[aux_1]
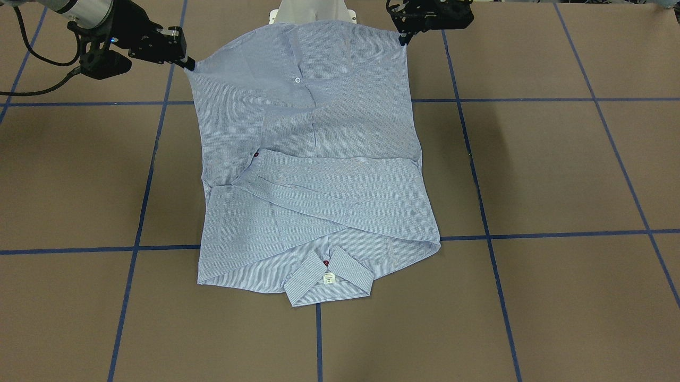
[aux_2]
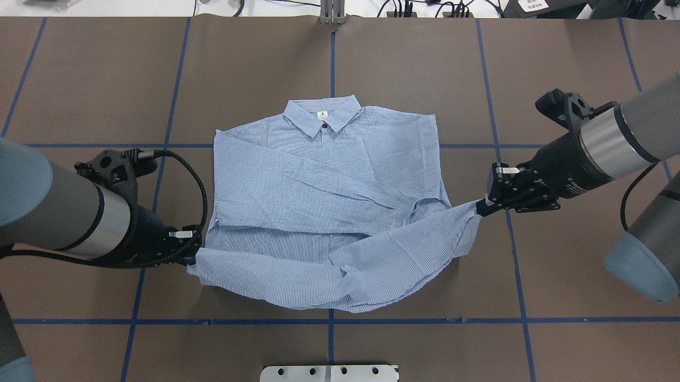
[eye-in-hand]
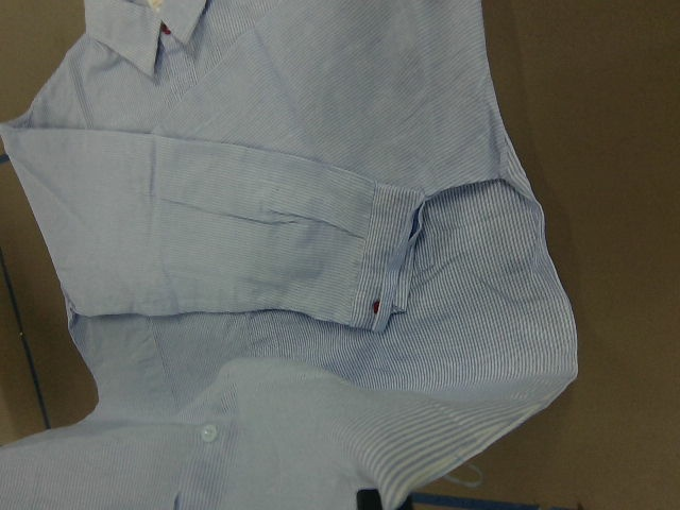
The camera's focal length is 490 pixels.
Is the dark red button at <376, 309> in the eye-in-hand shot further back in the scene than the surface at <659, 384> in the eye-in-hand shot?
yes
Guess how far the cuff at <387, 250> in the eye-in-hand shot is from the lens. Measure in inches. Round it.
about 15 inches
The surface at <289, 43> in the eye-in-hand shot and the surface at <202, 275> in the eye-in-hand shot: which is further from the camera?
the surface at <202, 275> in the eye-in-hand shot
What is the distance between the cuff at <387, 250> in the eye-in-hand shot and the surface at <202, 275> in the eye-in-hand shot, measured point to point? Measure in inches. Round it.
about 8 inches
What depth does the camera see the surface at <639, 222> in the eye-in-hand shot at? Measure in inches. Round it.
about 12 inches
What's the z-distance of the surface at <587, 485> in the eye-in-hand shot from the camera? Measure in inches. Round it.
about 14 inches
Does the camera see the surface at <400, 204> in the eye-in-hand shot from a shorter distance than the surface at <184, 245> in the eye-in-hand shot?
yes
